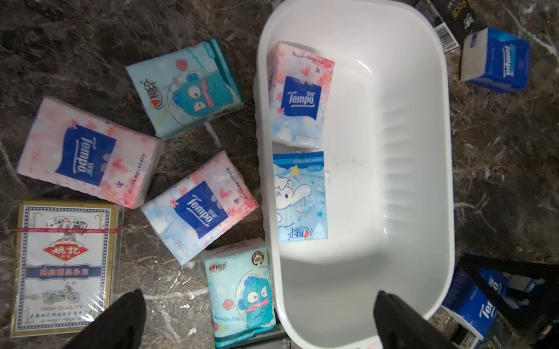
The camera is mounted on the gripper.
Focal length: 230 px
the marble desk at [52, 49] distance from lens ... 16.0 centimeters.
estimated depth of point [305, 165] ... 19.4 centimeters.
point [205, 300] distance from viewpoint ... 20.0 centimeters.
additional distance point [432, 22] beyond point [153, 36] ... 8.3 centimeters.
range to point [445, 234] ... 20.8 centimeters.
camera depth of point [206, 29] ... 19.7 centimeters.
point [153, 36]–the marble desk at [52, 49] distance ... 7.2 centimeters.
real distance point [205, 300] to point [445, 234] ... 21.9 centimeters.
